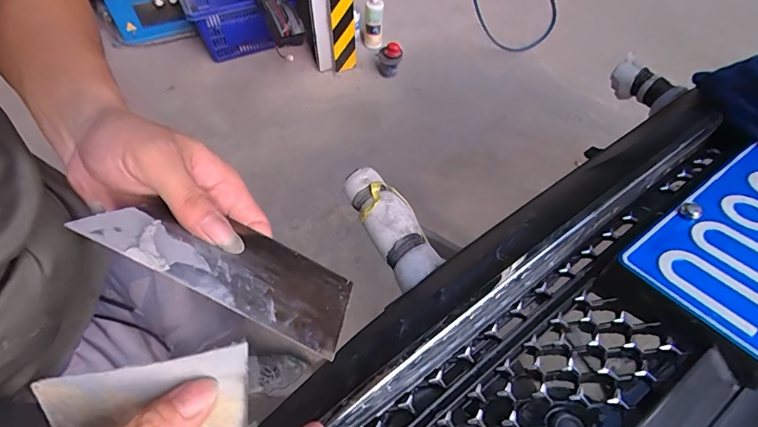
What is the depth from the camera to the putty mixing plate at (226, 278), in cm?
25.0
